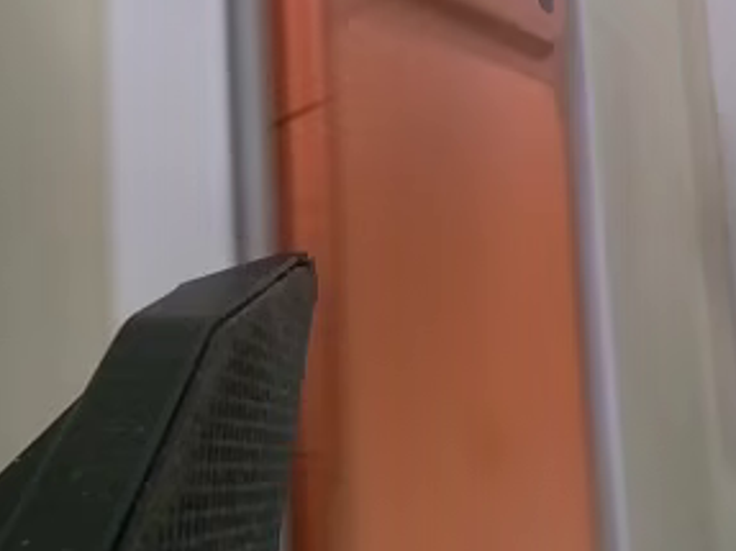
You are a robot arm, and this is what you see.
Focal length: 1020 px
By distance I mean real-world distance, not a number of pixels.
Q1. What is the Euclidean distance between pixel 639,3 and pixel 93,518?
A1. approximately 247mm

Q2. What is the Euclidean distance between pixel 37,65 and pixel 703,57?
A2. approximately 235mm

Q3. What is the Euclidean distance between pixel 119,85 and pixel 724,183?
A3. approximately 224mm

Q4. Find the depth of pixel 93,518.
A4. approximately 65mm

